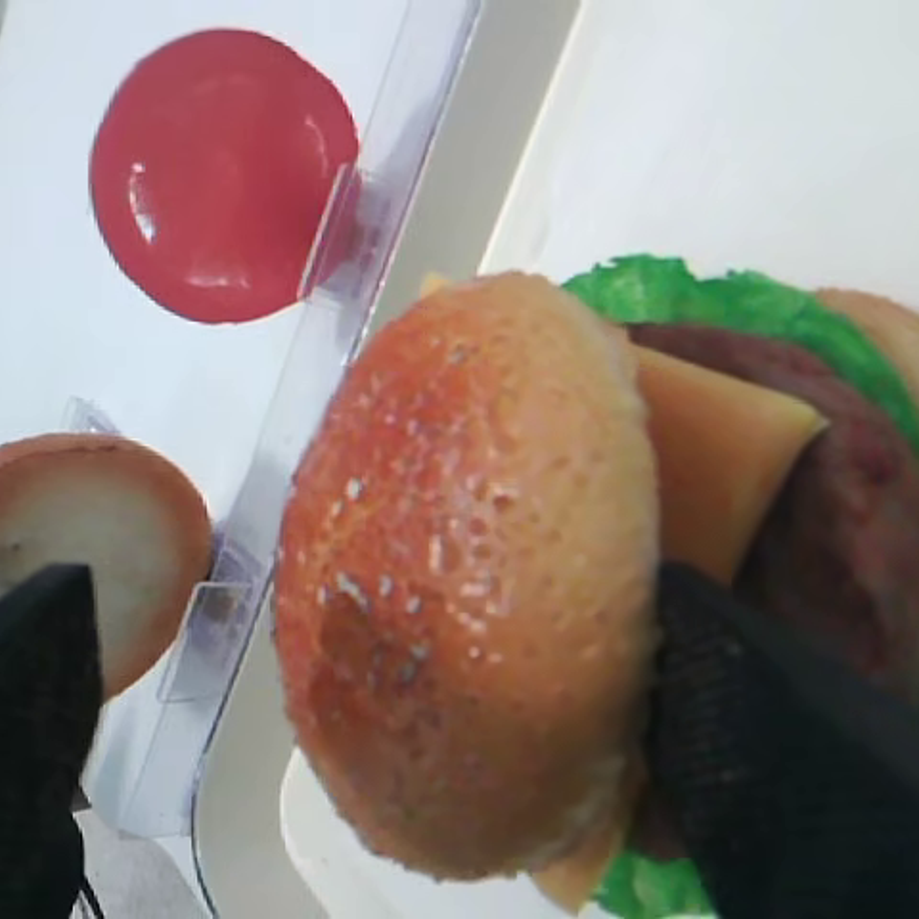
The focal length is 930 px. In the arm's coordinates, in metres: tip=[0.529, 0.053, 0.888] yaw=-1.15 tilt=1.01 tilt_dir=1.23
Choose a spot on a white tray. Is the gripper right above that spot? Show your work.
White tray: at (791, 138)
Going straight down, the gripper lands at: (365, 622)
Error right in the picture ~ 0.022 m
Error up in the picture ~ 0.101 m
Picture right, in the arm's axes = (cos(yaw), sin(yaw)) = (cos(-1.15), sin(-1.15)) = (0.408, -0.913)
Picture up, in the arm's axes = (-sin(yaw), cos(yaw)) = (0.913, 0.408)
Move = error right * picture right + error up * picture up = 0.022 * (0.408, -0.913) + 0.101 * (0.913, 0.408) = (0.101, 0.021) m
Goal = tip + move = (0.529, 0.053) + (0.101, 0.021) = (0.630, 0.074) m
Length of the move = sqrt(0.101**2 + 0.021**2) = 0.103 m
Lined up (within 0.02 m)? 0.103 >= 0.02, so no
